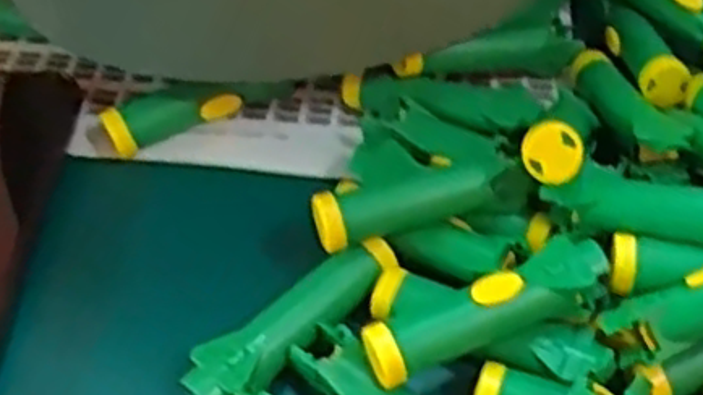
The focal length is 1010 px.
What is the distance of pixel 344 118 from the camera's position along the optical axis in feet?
1.377

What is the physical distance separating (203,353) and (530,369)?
106 millimetres

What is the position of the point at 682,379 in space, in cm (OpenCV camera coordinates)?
(10.7, 5.9, 32.0)

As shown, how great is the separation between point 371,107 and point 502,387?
0.140 metres

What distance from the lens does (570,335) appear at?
329mm

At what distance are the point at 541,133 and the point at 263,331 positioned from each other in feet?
0.369

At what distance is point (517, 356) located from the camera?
324 millimetres

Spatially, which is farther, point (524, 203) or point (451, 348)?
point (524, 203)

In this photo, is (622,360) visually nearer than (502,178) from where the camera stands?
Yes

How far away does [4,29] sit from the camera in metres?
0.478

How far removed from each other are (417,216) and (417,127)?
1.96 inches

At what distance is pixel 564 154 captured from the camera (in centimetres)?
32.5

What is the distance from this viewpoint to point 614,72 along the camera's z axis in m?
0.398

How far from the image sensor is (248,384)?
0.334 metres

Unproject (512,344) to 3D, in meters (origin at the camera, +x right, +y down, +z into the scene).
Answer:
(0.052, 0.047, 0.324)

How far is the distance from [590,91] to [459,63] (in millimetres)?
54

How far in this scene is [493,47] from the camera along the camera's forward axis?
40.2cm

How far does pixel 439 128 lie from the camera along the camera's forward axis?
1.279 feet

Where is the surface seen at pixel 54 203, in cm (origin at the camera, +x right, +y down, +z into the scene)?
(-11.1, 0.2, 39.8)

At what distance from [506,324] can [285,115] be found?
0.147 m
